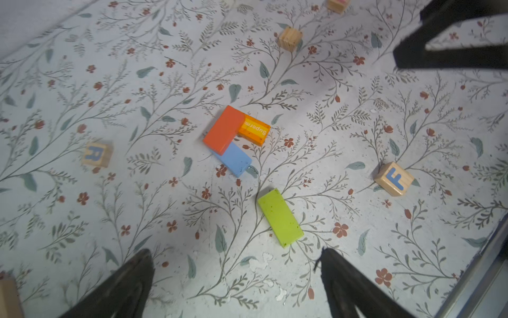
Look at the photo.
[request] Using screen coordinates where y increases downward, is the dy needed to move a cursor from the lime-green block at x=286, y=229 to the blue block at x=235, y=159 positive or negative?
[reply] Negative.
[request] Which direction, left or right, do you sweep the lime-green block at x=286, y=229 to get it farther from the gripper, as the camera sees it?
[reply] Right.
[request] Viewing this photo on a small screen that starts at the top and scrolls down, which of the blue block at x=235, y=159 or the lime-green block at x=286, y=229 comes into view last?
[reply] The lime-green block.
